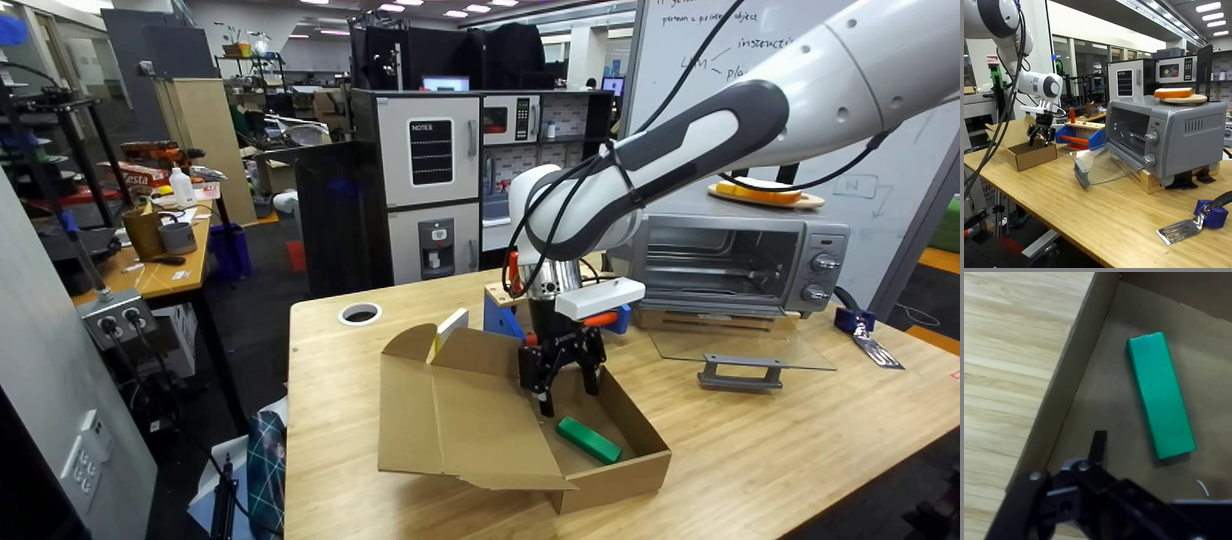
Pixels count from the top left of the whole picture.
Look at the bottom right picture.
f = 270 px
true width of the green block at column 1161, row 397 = 2.9 centimeters
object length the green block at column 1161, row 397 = 8.9 centimeters
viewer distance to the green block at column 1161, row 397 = 19.3 centimeters
